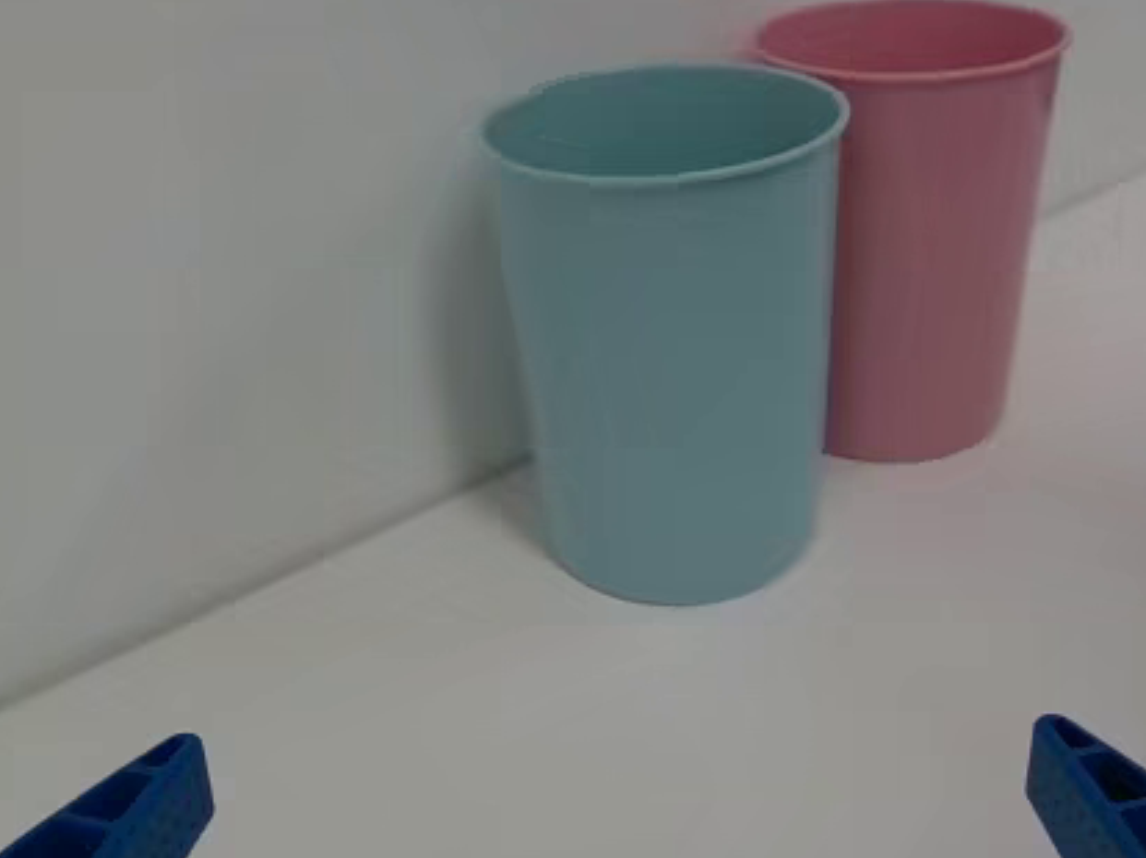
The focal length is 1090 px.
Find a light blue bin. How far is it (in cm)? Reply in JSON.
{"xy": [668, 283], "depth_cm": 43.5}
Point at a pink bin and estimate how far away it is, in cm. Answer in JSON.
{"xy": [945, 142], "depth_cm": 51.8}
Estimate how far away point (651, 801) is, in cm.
43.7
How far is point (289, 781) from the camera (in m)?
0.456
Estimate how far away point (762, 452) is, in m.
0.496
